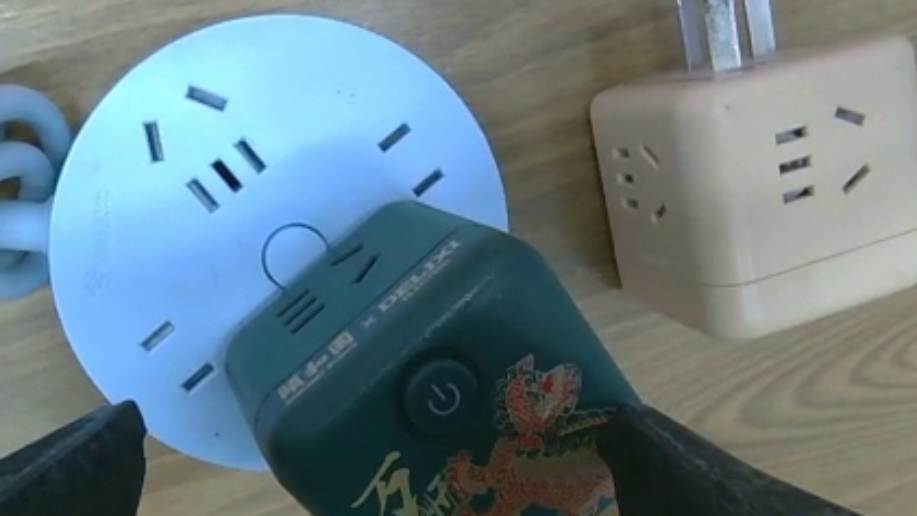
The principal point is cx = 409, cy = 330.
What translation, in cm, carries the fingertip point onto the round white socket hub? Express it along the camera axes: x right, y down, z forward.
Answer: (-2.5, -5.7, 2.7)
